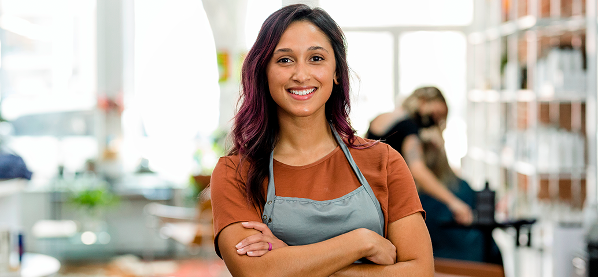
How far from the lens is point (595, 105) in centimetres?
328

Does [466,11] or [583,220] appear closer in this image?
[583,220]

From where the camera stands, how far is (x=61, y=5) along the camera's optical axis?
633cm

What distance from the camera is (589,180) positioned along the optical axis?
3339 millimetres

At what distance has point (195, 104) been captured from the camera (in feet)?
21.8

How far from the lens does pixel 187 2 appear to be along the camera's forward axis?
21.8 feet

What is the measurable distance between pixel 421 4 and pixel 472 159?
6.34 ft

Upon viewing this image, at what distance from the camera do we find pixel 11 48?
20.0 ft

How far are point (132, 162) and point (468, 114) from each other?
3.92 meters

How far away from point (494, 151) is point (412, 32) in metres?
2.18

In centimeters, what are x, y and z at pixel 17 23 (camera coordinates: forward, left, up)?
(615, 304, 124)

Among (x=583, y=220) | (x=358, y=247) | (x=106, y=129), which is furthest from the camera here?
(x=106, y=129)

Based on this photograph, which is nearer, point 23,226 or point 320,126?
point 320,126

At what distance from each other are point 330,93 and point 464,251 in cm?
246

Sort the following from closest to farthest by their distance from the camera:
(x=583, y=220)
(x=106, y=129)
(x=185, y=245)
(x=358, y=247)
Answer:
(x=358, y=247) < (x=583, y=220) < (x=185, y=245) < (x=106, y=129)

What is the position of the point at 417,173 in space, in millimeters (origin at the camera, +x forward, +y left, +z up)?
(3518, -735, -215)

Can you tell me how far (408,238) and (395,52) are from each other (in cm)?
572

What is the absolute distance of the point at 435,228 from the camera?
3457 millimetres

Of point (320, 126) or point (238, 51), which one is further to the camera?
point (238, 51)

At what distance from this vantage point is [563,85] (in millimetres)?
3407

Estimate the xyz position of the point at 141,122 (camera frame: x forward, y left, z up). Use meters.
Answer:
(6.53, 1.81, 0.19)

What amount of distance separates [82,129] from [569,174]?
496 cm

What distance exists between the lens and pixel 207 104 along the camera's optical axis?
21.8 ft
